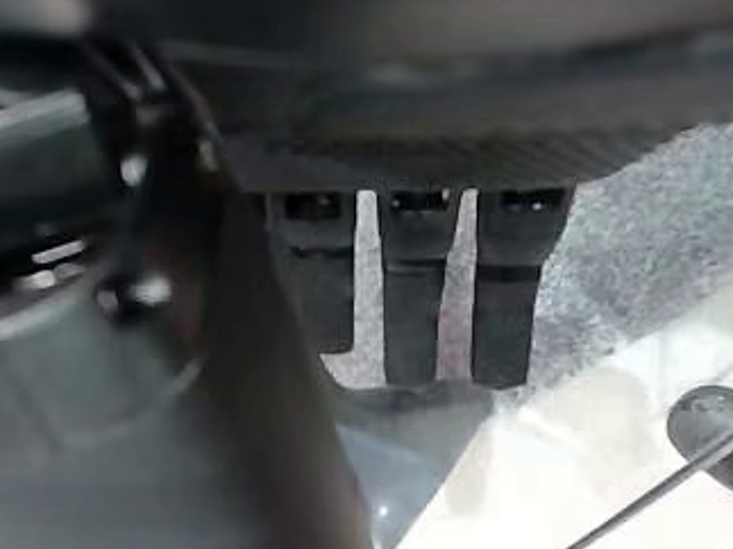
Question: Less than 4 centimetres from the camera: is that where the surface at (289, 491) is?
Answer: No

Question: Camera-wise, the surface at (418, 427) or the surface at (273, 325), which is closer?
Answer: The surface at (273, 325)

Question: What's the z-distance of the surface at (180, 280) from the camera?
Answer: Approximately 5 centimetres

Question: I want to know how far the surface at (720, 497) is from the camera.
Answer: Approximately 53 centimetres

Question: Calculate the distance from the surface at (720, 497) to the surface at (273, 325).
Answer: Approximately 58 centimetres

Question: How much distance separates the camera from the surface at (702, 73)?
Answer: Approximately 5 centimetres

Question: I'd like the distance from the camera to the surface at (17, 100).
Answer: Approximately 5 centimetres

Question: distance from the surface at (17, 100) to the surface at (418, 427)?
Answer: Approximately 20 centimetres

